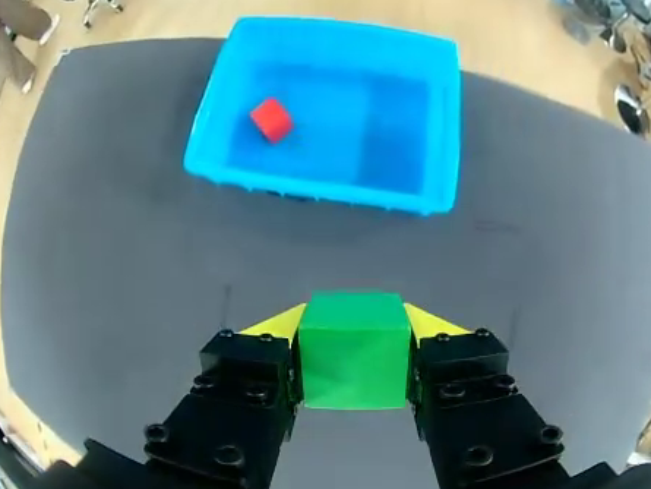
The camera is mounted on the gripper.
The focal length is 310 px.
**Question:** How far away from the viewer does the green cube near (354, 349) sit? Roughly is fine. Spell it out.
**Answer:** nine centimetres

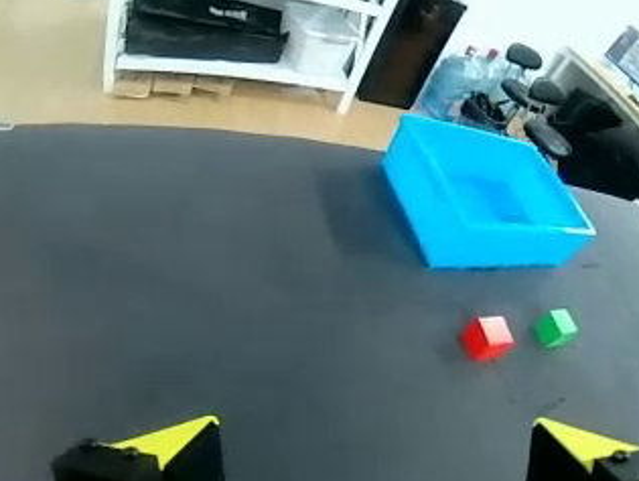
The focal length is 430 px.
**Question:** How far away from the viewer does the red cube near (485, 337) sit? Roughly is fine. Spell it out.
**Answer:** thirty-three centimetres

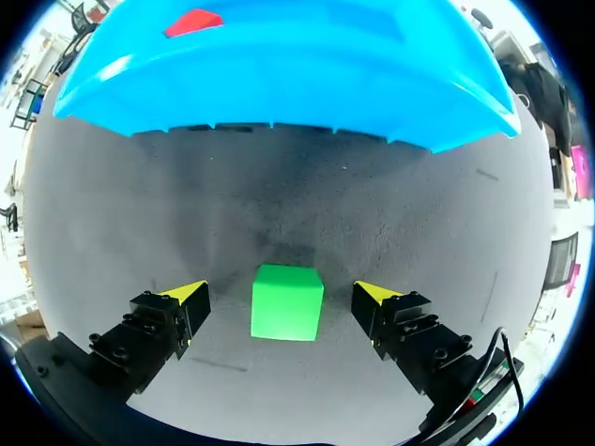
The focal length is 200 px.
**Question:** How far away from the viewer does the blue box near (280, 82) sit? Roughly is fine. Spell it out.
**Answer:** six centimetres

